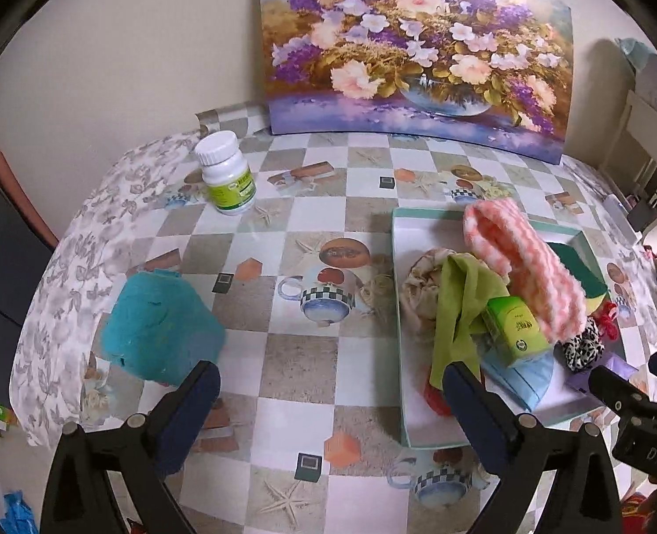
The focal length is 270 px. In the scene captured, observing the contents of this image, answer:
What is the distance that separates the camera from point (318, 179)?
0.368 metres

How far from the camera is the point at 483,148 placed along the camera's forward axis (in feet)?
1.332

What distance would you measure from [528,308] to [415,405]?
0.141 metres

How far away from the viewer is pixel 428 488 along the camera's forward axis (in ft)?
0.506

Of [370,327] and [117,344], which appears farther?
[370,327]

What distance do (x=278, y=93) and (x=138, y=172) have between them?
1.142 ft

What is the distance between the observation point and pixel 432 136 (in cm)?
42.2

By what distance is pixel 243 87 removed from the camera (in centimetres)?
47.8

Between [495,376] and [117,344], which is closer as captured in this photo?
[117,344]

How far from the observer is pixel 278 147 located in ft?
1.406

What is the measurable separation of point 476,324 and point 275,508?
239 mm

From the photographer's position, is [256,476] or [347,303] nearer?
[256,476]

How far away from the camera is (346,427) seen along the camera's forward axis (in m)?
0.193

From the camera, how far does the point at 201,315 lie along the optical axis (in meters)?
0.202

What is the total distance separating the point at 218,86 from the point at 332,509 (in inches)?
28.44

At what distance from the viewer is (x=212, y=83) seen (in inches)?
18.17

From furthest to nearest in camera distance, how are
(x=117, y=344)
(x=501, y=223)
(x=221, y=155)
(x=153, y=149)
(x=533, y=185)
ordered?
(x=153, y=149) → (x=533, y=185) → (x=221, y=155) → (x=501, y=223) → (x=117, y=344)

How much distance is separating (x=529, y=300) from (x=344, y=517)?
0.254 meters

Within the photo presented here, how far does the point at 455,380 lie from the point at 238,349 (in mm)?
203

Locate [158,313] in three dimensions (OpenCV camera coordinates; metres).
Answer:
(-0.123, 0.032, 0.164)

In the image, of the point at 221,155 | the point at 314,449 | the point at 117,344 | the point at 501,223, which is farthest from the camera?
the point at 221,155

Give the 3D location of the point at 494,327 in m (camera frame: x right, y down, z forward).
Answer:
(0.144, 0.050, 0.199)

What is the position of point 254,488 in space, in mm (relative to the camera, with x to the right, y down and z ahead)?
(-63, 183, 163)
